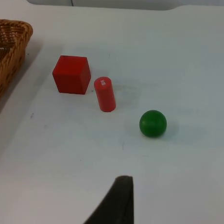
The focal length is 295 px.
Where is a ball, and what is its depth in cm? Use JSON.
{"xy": [152, 124], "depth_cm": 44.4}
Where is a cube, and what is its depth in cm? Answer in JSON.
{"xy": [71, 74], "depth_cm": 49.9}
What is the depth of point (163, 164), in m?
0.432
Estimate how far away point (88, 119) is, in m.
0.494
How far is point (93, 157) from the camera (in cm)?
44.6
